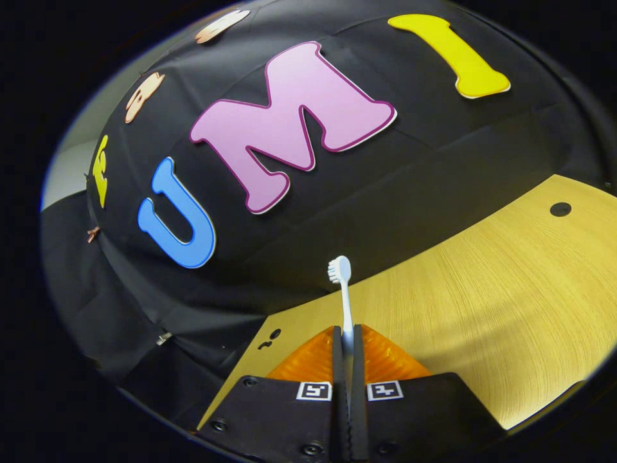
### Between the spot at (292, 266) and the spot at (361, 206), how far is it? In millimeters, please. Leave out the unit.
246

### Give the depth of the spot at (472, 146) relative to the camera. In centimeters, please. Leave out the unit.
26.7

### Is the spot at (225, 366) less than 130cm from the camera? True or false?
True.

